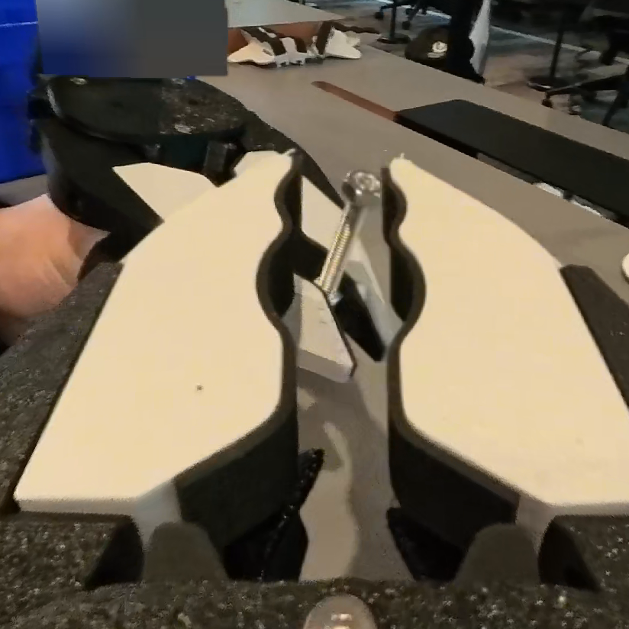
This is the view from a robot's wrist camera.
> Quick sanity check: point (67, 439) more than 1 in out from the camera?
Yes.
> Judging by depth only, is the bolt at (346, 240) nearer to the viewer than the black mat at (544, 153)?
Yes.
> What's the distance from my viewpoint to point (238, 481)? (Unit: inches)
2.9 in.
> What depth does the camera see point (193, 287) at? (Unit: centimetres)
9.1 cm.
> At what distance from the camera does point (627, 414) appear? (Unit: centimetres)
7.2 cm.
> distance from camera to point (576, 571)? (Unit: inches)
2.5 in.
